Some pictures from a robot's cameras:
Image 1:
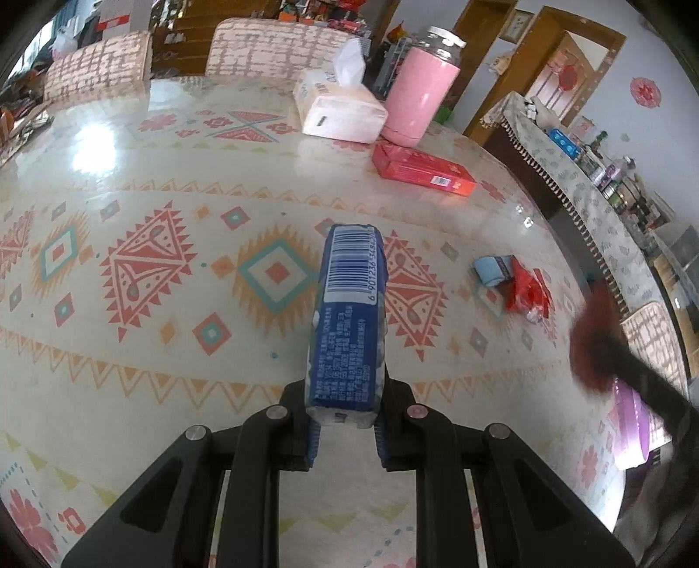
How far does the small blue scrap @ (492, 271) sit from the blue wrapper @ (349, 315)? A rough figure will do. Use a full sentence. The estimated distance from the small blue scrap @ (492, 271) to the blue wrapper @ (349, 315) is 19 cm.
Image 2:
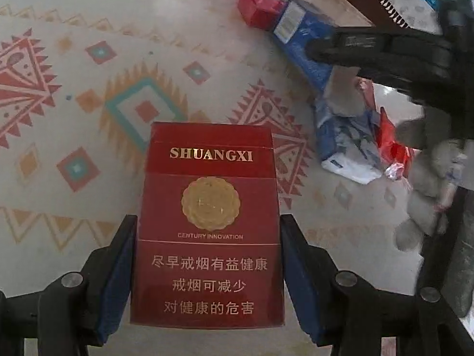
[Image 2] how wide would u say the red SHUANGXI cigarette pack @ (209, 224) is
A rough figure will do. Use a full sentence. Width-wise, the red SHUANGXI cigarette pack @ (209, 224) comes in at 5 cm.
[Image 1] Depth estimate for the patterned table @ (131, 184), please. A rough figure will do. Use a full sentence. In camera coordinates, the patterned table @ (131, 184) has a depth of 16 cm.
